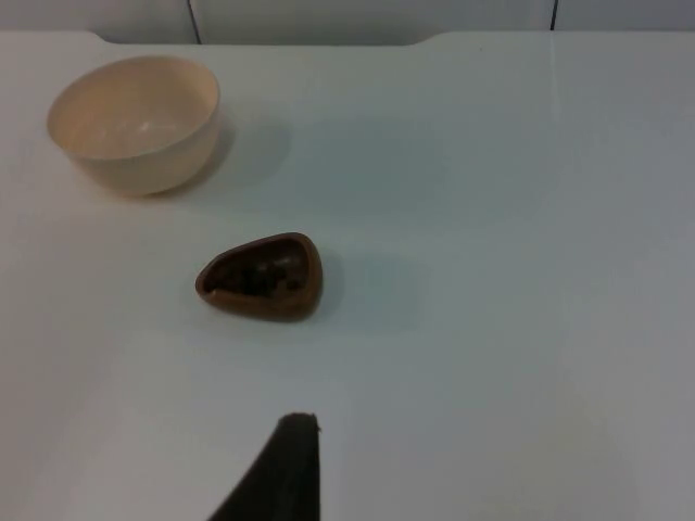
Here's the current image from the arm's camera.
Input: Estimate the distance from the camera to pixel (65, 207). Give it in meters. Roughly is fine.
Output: 0.59 meters.
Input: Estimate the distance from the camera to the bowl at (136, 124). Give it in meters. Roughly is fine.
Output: 0.63 meters.
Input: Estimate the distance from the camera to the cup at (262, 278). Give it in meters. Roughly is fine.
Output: 0.50 meters.
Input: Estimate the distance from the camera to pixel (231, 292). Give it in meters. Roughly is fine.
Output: 0.48 meters.
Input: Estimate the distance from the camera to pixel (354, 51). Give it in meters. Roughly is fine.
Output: 0.71 meters.
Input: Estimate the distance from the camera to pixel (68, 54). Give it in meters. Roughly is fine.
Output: 0.75 meters.
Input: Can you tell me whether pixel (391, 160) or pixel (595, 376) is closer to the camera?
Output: Pixel (595, 376).
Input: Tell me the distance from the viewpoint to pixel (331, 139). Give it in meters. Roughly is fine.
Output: 0.62 meters.
